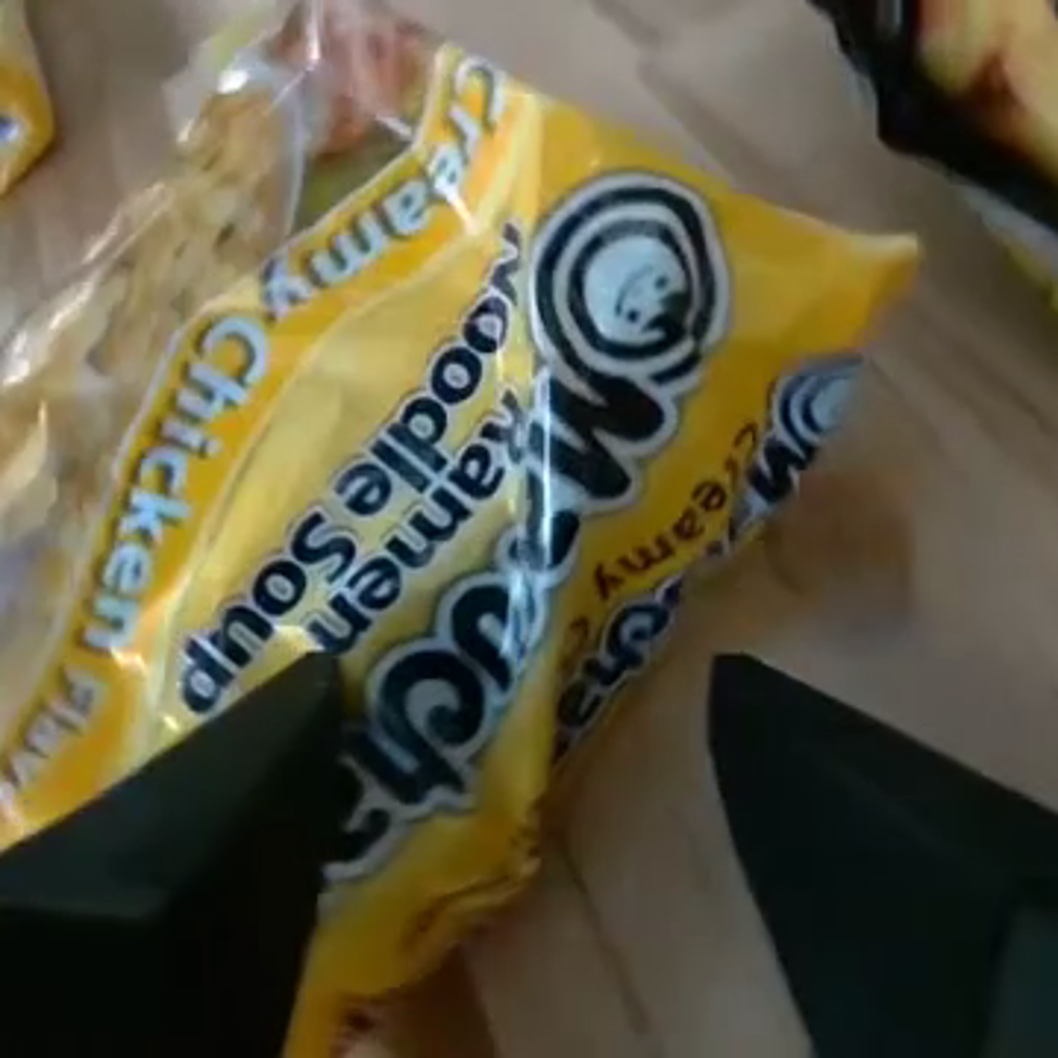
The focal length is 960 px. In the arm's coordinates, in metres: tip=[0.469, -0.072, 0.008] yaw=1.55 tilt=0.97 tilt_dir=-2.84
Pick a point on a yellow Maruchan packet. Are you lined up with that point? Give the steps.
Yellow Maruchan packet: at (386, 530)
Where the gripper would land if lowered vertically: (540, 703)
Gap right in the image ≈ -0.011 m
Gap up in the image ≈ 0.017 m
Image right, in the arm's axes = (cos(yaw), sin(yaw)) = (cos(1.55), sin(1.55)) = (0.021, 1.000)
Image up, in the arm's axes = (-sin(yaw), cos(yaw)) = (-1.000, 0.021)
Move = gap right × image right + gap up × image up = -0.011 × (0.021, 1.000) + 0.017 × (-1.000, 0.021) = (-0.017, -0.011) m
Target = tip + move = (0.469, -0.072) + (-0.017, -0.011) = (0.452, -0.083) m
Distance to move = √((-0.017)² + (-0.011)²) = 0.02025 m
Lined up (within 0.02 m)? 0.02025 ≥ 0.02, so no
